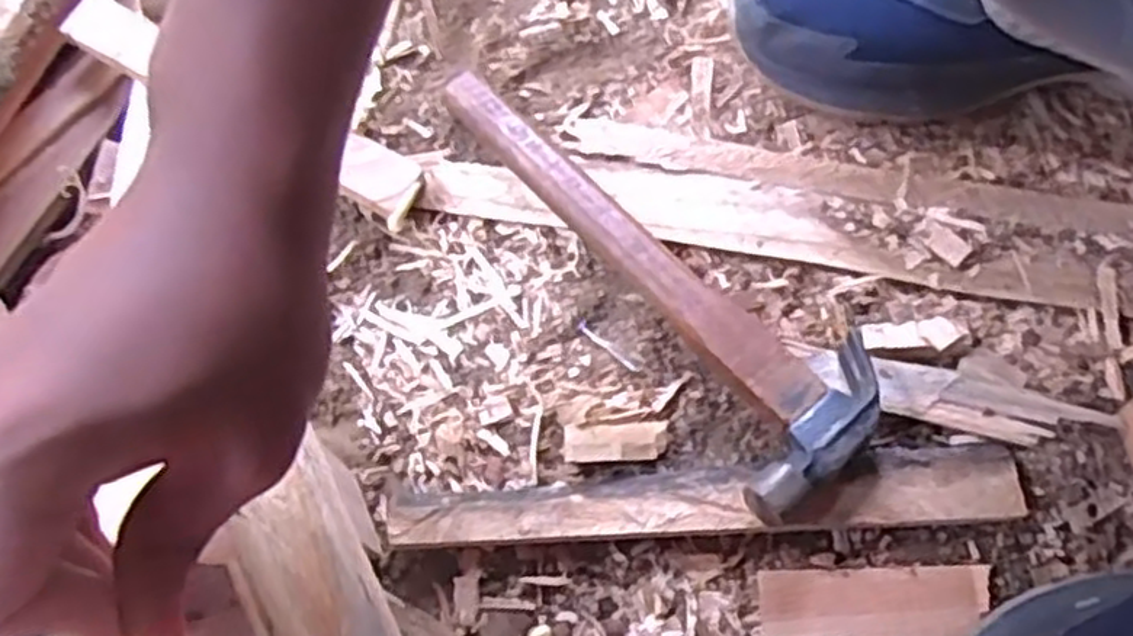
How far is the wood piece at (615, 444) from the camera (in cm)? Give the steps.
Endpoints: (562, 445), (667, 440)
Real span ~ 5.0 cm
Apparent span = sqrt((667 - 562)**2 + (445 - 440)**2) = 105 px
Focal length ~ 960 px
Depth = focal length * real span / apparent span = 960 * 5.0 / 105 = 45.7 cm
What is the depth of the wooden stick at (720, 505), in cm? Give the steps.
Endpoints: (388, 513), (1019, 481)
Real span ~ 29.1 cm
Apparent span = sqrt((1019 - 388)**2 + (513 - 481)**2) = 632 px
Depth = focal length * real span / apparent span = 960 * 29.1 / 632 = 44.2 cm
